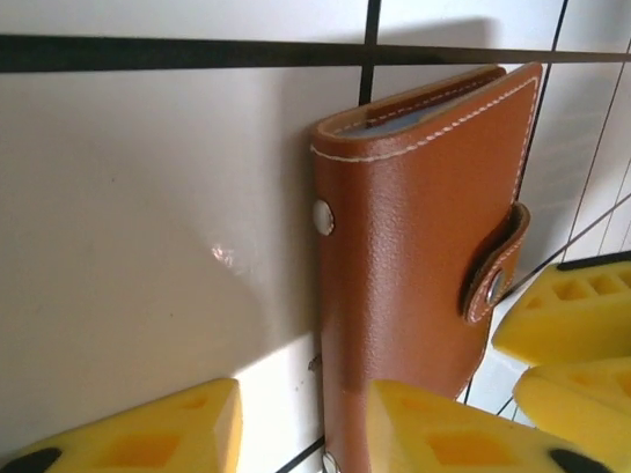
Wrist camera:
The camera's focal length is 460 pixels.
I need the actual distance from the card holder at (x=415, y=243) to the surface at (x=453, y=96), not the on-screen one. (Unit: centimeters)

3.9

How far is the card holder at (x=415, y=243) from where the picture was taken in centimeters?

8.8

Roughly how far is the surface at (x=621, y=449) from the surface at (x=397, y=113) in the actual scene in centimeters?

11.5

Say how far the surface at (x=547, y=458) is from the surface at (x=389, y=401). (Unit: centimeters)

2.5

